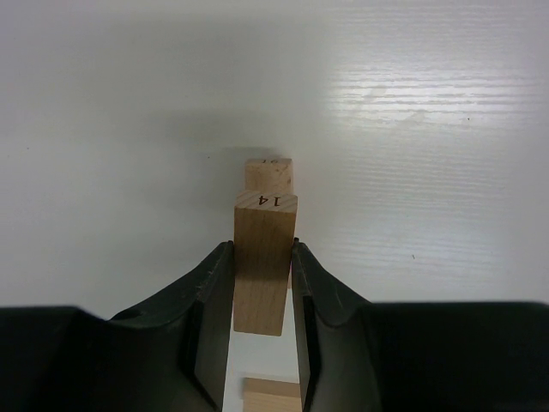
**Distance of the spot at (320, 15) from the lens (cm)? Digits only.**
18.7

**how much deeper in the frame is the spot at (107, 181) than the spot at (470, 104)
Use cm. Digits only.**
3.6

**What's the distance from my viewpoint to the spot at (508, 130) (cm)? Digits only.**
19.8

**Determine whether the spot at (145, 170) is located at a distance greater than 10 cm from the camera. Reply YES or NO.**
YES

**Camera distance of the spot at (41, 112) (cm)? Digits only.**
21.9

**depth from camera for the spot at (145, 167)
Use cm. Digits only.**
22.6

